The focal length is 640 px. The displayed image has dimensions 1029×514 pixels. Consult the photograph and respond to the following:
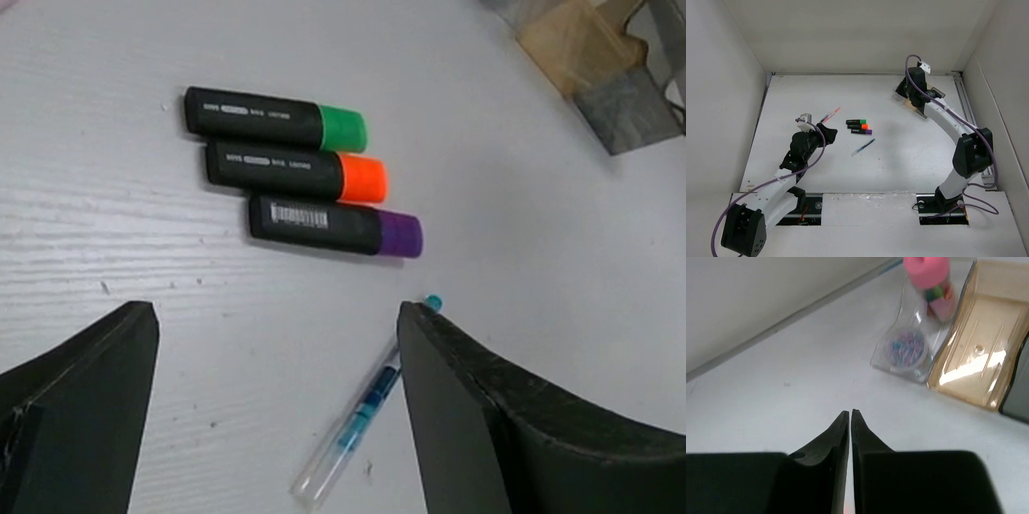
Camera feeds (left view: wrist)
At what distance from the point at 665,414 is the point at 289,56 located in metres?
0.398

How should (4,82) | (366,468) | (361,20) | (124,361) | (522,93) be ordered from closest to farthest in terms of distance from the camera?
(124,361) → (4,82) → (366,468) → (361,20) → (522,93)

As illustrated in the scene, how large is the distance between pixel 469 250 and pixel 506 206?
60mm

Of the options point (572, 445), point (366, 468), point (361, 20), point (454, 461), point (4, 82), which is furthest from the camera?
point (361, 20)

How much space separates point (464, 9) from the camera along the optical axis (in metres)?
0.494

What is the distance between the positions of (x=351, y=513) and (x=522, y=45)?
40.1cm

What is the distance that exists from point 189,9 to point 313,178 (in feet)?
0.358

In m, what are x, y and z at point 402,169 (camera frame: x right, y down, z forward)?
(0.036, -0.053, 0.393)

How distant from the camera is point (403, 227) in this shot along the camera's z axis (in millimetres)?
353

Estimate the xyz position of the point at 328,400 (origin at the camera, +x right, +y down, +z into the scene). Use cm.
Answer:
(-0.8, 6.9, 30.9)

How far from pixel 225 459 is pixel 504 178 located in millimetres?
293

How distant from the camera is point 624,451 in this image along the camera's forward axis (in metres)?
0.064

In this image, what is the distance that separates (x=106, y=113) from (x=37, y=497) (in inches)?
8.91

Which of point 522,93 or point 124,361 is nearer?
point 124,361

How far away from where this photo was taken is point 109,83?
0.918 ft

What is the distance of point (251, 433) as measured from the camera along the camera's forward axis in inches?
10.95

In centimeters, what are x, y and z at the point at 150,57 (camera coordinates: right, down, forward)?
(-9.3, -9.6, 29.8)

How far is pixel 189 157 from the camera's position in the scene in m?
0.297

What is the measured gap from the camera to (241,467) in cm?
27.1

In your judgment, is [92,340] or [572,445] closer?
[572,445]

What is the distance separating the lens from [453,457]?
9.8 cm

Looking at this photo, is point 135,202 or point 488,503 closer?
point 488,503

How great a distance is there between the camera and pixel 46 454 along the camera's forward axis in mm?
83
